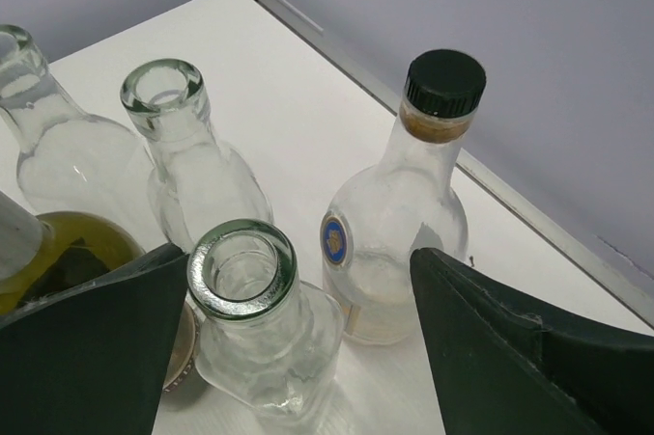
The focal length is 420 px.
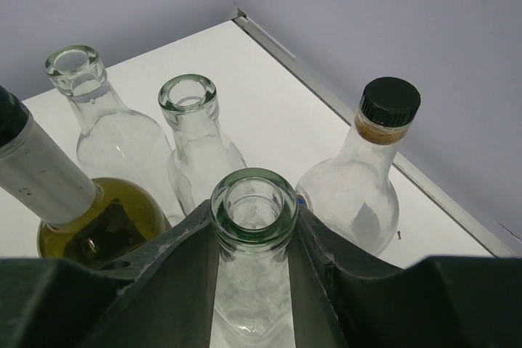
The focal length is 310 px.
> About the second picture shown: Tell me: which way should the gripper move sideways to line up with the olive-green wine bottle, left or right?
left
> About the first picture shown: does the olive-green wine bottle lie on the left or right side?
left
